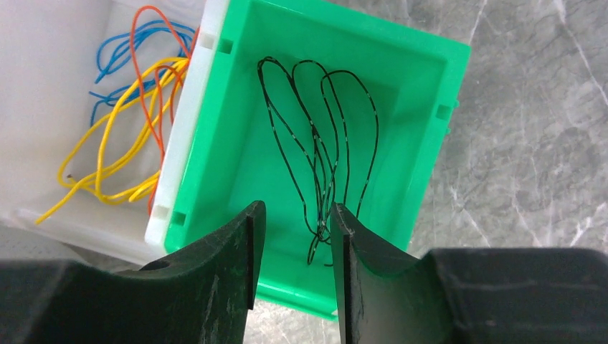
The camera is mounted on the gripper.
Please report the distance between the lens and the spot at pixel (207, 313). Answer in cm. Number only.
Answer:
6.6
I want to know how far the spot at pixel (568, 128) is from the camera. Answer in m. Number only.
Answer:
0.231
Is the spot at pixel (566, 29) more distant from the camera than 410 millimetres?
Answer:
no
